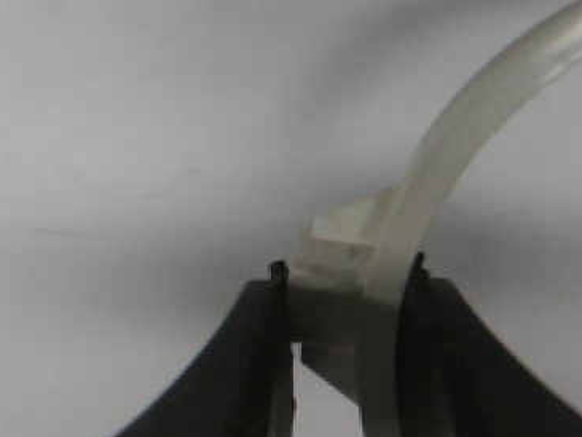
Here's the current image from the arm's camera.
The camera's distance to the spot at pixel [482, 420] comes out to 81 mm.
The camera's distance to the spot at pixel [59, 185] comes out to 220 mm.
The camera's distance to the spot at pixel [8, 240] comes out to 223 mm.
The camera's distance to the spot at pixel [106, 31] comes out to 212 mm.
The camera's distance to the spot at pixel [525, 193] comes out to 222 mm.
The camera's distance to the spot at pixel [125, 356] comes out to 231 mm.
